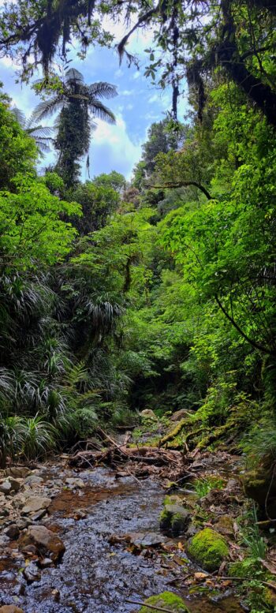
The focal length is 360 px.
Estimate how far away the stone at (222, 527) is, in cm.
365.4
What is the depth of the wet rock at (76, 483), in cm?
544.9
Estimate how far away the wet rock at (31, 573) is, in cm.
300.2
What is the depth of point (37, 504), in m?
4.43
